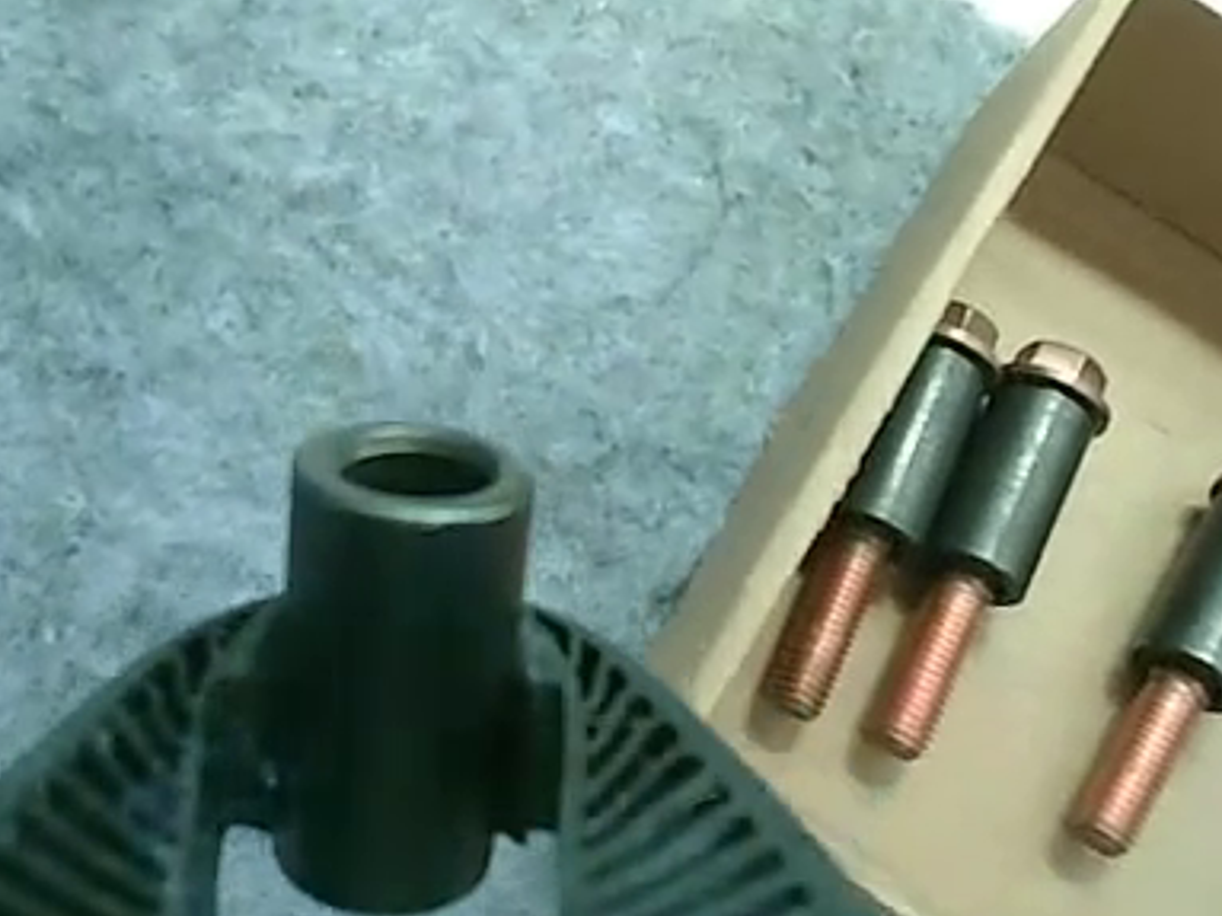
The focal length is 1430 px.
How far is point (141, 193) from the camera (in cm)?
24.9
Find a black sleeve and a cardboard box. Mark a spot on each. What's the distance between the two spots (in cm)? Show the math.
Black sleeve: at (406, 646), depth: about 10.8 cm
Cardboard box: at (1214, 113), depth: about 25.2 cm
Offset in the image plane: about 14.9 cm
Depth offset = 25.2 - 10.8 = 14.4 cm
Total distance = sqrt(offset in the image plane^2 + depth offset^2) = sqrt(14.9^2 + 14.4^2) = 20.7 cm
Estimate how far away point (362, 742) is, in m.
0.11
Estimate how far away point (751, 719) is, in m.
0.23
